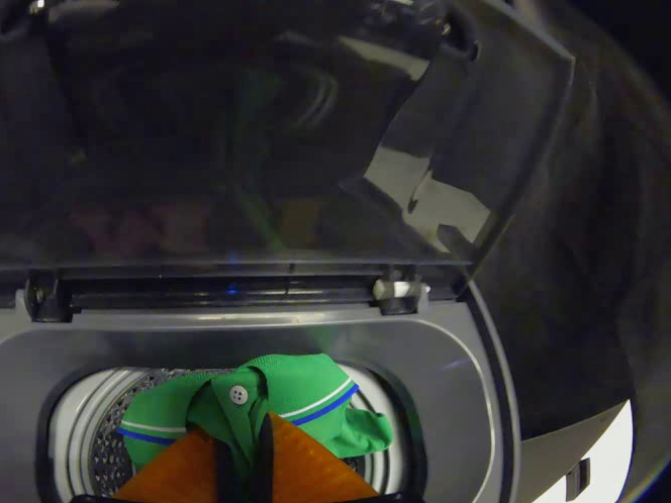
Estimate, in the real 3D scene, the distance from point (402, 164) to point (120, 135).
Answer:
14.3 cm
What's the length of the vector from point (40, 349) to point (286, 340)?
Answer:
17.1 cm
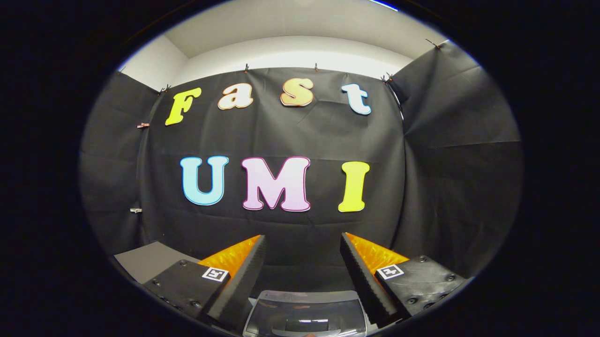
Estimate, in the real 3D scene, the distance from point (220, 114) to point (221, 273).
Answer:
93.4 cm
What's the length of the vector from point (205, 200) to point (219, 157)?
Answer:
28.5 cm
